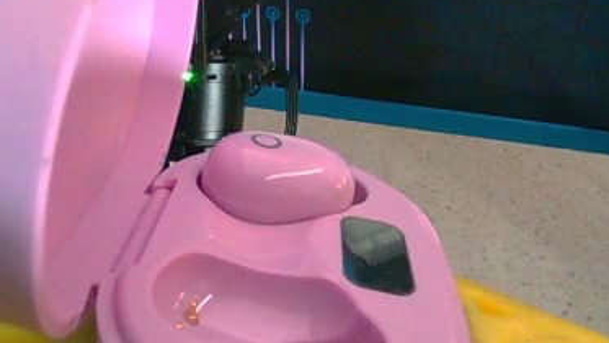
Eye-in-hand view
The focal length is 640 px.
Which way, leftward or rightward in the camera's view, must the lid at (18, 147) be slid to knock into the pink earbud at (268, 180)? rightward
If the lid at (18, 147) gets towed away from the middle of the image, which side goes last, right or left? right
